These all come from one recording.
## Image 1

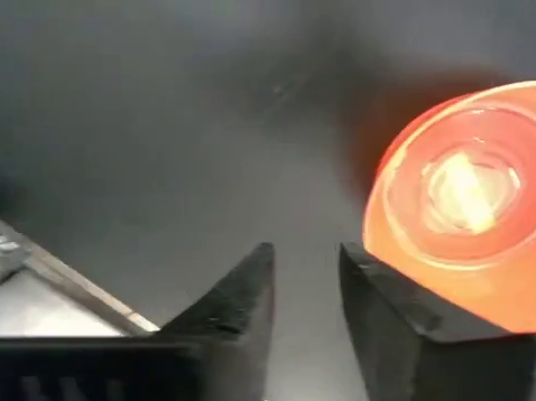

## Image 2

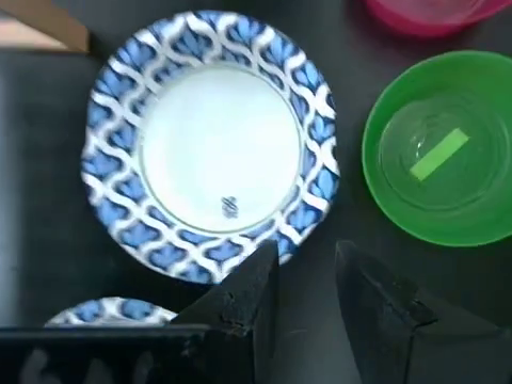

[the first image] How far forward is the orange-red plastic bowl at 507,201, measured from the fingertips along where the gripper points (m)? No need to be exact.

Approximately 0.08m.

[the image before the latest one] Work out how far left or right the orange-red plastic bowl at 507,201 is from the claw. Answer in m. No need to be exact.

Right 0.11m.

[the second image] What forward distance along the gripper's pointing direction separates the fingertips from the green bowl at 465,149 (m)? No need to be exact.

Approximately 0.15m.

